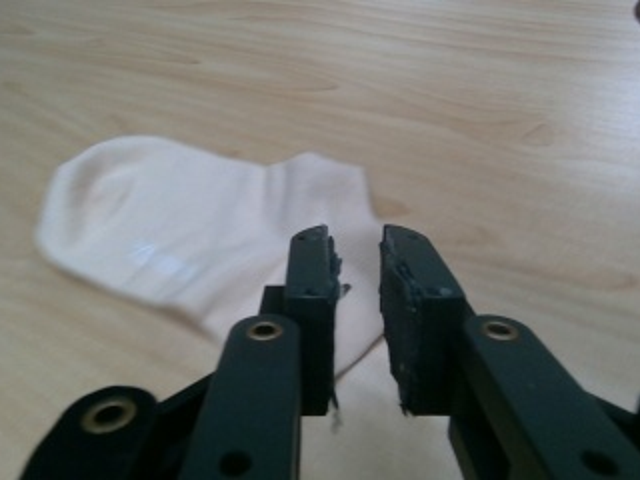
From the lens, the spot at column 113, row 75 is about 287 mm away.
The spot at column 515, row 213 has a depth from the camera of 171 mm.
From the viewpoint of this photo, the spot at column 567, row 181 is 174 mm away.
